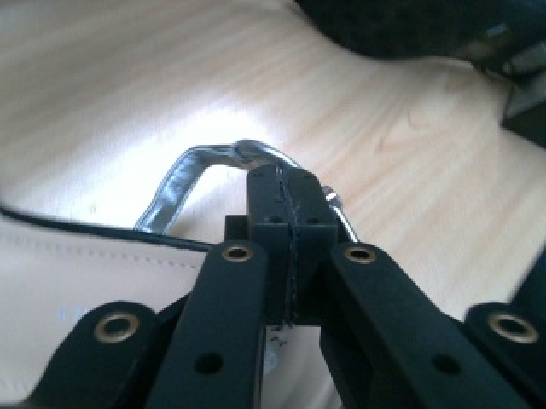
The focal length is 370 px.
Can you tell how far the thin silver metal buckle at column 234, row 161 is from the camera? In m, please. Looks like 0.160 m.
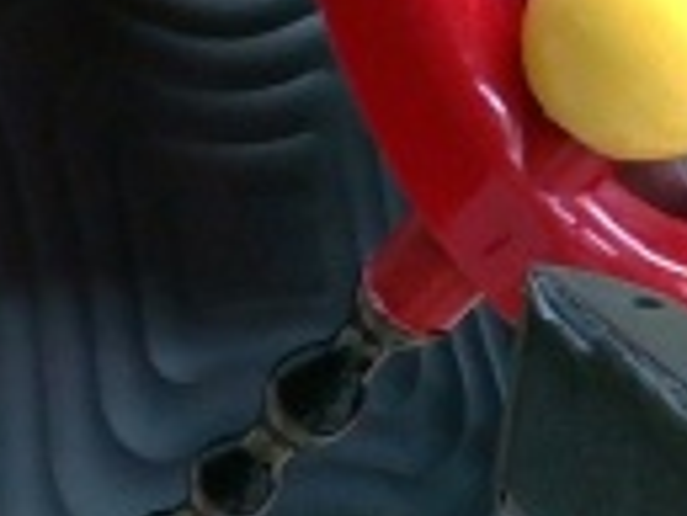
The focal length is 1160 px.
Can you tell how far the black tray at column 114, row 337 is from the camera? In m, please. Looks like 0.350 m.
